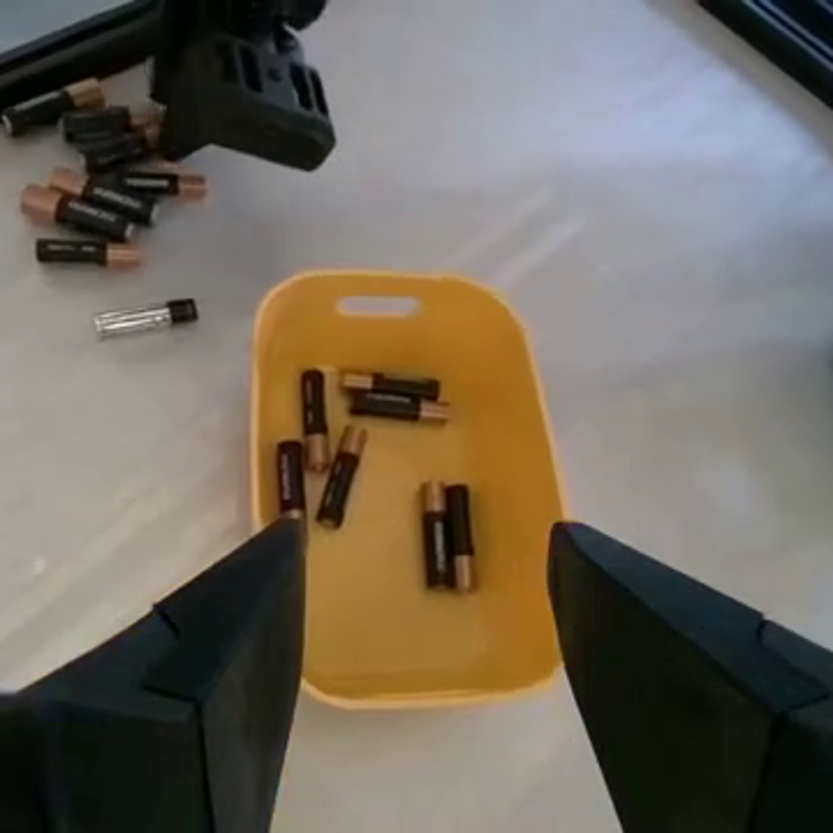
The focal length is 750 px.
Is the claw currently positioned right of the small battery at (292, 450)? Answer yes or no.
Yes
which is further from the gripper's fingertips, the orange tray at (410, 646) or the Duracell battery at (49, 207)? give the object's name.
The Duracell battery
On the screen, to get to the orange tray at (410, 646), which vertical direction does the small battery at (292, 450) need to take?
Down
